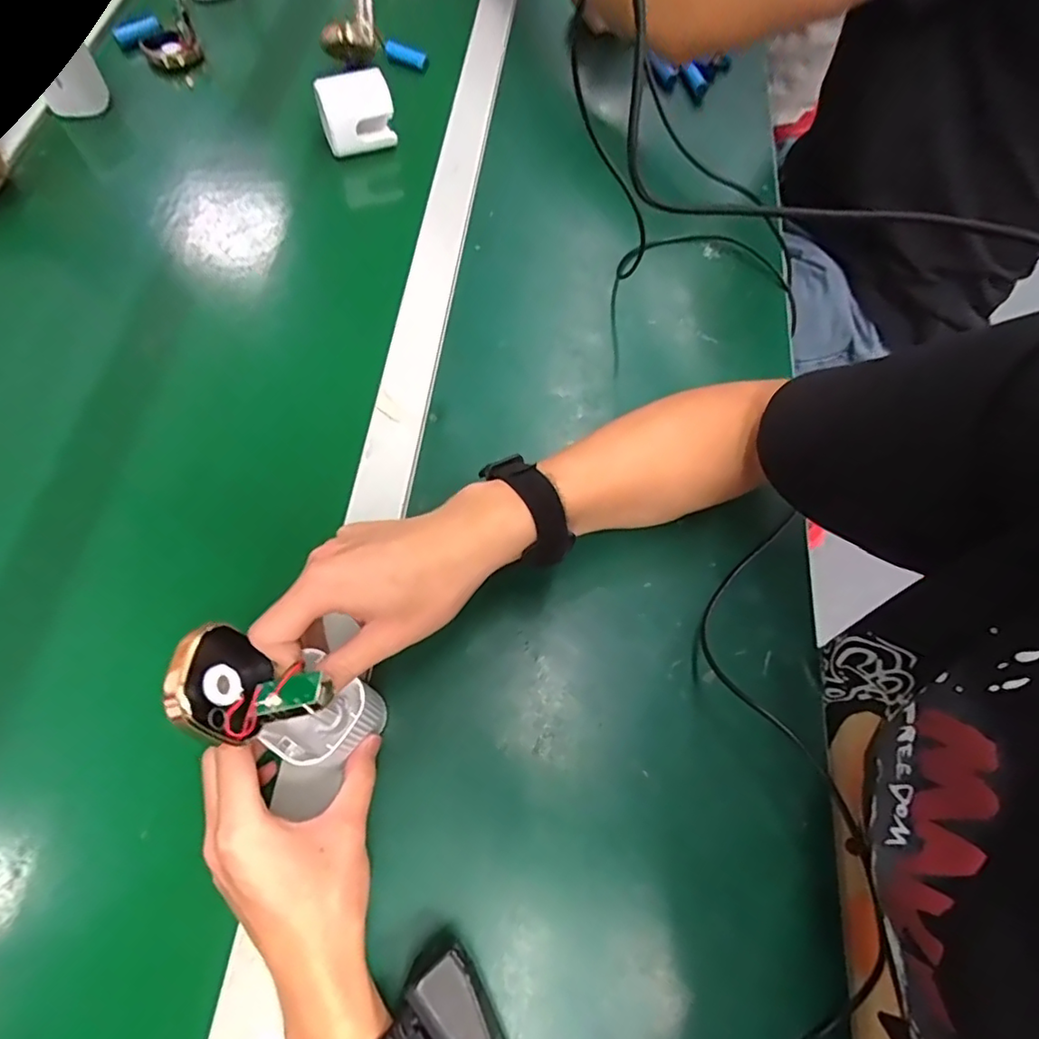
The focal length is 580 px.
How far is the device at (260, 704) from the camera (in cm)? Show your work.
Edges: (170, 661), (383, 731)
Real size: about 11.8 cm
Size in pixels = sqrt((383 - 170)^2 + (731 - 661)^2) = 224 px
Depth = focal length * real size / size in pixels = 580 * 11.8 / 224 = 30.6 cm
